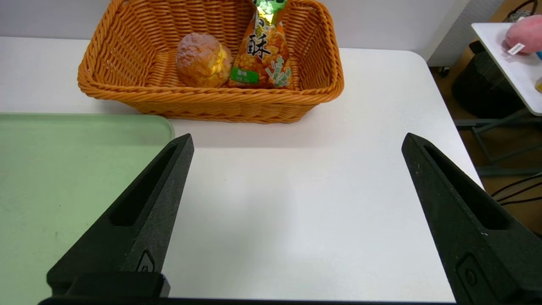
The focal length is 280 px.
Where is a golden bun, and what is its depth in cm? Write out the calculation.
Pixel: (203, 59)
Edge pixels: (176, 58), (232, 63)
Apparent size = √((232 - 176)² + (63 - 58)²) = 56 px
True size ≈ 7.3 cm
Depth = focal length · true size / apparent size = 280 · 7.3 / 56 = 36.5 cm
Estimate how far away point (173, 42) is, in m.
0.425
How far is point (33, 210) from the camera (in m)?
0.299
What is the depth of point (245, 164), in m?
0.349
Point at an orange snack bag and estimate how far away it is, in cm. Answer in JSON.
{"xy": [264, 55], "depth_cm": 34.2}
